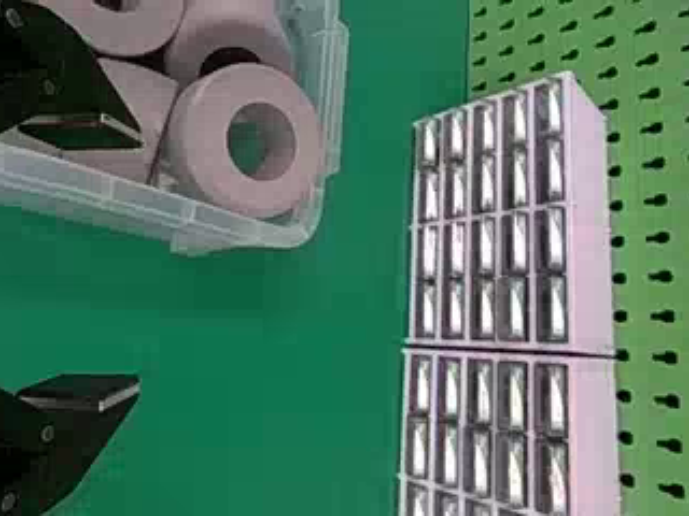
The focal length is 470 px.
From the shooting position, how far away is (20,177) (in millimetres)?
212

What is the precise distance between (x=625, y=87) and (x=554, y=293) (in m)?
0.350

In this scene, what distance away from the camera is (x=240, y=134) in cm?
41.5

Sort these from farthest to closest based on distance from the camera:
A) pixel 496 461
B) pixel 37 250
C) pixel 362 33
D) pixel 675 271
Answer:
pixel 362 33 → pixel 675 271 → pixel 496 461 → pixel 37 250

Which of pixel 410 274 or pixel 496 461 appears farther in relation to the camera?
pixel 410 274

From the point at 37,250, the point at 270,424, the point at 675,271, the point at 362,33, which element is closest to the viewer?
the point at 37,250

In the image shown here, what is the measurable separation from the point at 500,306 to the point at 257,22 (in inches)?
15.64

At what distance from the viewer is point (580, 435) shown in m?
0.479

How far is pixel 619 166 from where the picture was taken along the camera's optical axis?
2.091 feet

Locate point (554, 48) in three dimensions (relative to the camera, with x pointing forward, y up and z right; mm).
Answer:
(730, 330, 330)

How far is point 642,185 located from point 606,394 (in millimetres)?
276

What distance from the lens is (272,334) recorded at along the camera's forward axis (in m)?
0.480

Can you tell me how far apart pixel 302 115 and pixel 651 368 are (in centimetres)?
52.9

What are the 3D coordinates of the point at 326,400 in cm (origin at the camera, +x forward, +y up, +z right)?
(52.7, -16.3, -2.1)

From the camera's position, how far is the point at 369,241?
0.606 m

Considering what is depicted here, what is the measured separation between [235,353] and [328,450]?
0.170 m

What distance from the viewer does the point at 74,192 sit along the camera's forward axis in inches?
9.03

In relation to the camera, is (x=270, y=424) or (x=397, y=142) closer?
(x=270, y=424)

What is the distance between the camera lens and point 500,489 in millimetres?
508

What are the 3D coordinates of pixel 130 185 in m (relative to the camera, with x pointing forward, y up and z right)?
(0.247, 0.038, -0.114)

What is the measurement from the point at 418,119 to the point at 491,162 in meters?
0.167

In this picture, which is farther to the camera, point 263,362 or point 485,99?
point 485,99

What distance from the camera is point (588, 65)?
2.256ft
